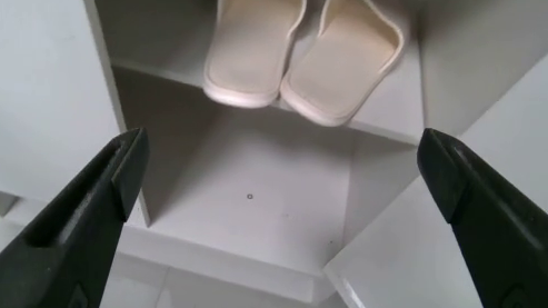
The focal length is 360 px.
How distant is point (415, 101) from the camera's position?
0.381 metres

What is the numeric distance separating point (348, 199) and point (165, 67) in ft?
1.105

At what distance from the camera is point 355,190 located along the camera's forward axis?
1.776 ft

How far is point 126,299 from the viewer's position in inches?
23.69

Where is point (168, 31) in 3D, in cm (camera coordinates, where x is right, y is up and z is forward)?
(-11.8, 13.7, 40.3)

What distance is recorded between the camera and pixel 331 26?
41.2 cm

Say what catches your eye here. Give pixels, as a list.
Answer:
- bottom shelf (240, 204)

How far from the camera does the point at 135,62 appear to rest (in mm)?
372

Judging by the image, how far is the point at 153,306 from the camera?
0.602m

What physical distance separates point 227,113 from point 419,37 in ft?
1.093

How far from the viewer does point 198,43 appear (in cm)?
40.1

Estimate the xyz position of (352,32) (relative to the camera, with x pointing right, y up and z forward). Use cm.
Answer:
(8.8, 13.6, 41.3)

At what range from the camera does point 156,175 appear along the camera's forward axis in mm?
566
